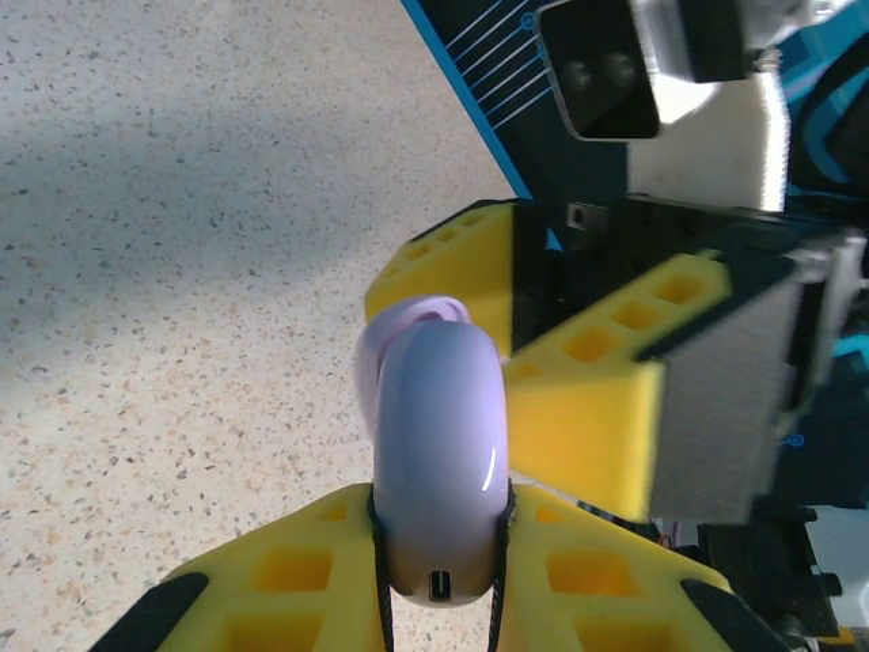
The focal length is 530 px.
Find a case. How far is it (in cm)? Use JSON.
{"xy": [437, 448], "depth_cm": 7.4}
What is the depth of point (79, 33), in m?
0.26
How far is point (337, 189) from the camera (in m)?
0.36
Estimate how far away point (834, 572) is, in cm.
33.0
